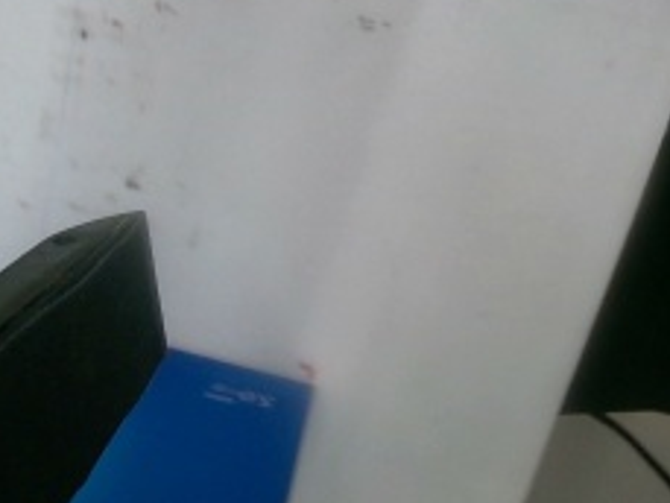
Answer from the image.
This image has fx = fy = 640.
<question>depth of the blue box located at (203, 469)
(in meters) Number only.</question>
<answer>0.275</answer>
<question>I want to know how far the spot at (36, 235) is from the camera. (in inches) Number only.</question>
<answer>13.8</answer>
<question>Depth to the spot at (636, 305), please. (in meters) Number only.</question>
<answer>0.452</answer>
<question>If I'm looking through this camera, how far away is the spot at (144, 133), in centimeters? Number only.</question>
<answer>32.9</answer>
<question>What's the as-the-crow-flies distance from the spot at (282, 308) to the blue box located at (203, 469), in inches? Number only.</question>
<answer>4.0</answer>
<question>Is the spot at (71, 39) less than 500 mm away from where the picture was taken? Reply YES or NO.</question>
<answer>YES.</answer>
